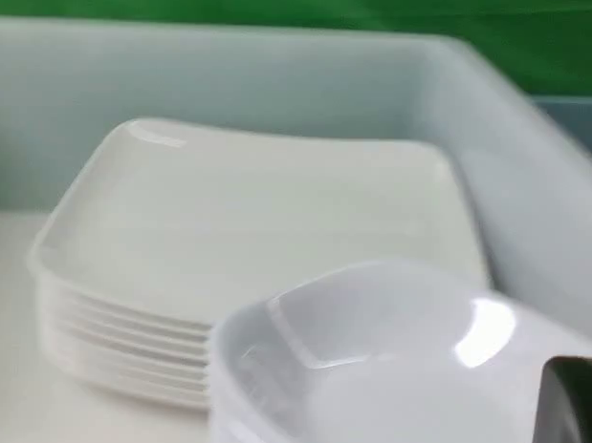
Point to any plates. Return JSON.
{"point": [253, 220]}
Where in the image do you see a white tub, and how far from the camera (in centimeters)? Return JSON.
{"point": [549, 228], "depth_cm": 43.2}
